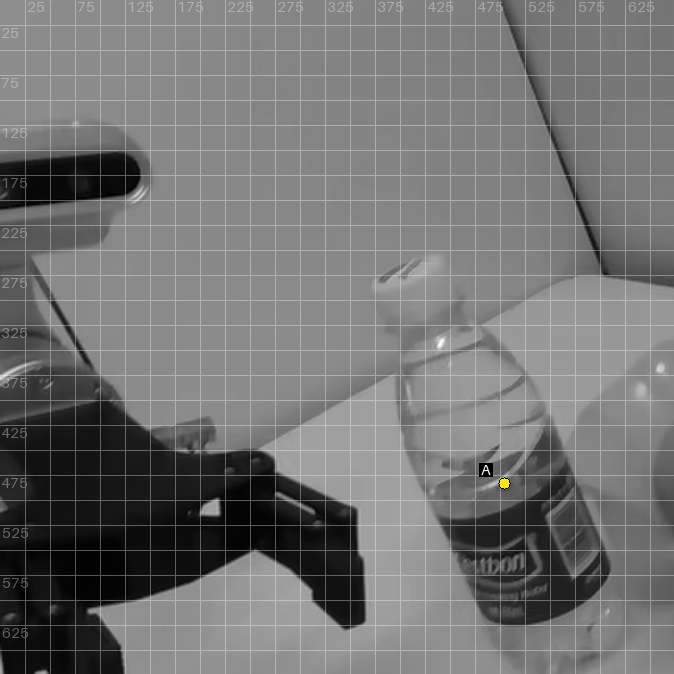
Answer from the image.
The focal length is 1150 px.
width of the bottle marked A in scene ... 0.058 meters
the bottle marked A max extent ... 0.183 meters
